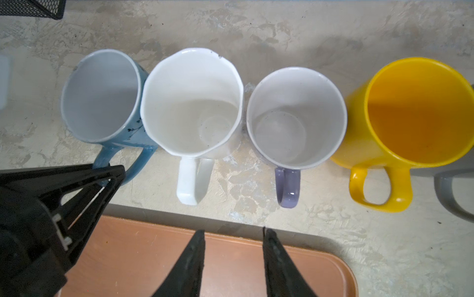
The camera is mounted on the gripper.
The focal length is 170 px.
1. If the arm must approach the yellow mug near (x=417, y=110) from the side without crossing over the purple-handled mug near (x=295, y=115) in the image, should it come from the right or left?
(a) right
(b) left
a
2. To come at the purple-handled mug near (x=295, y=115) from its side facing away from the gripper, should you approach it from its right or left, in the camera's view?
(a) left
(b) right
b
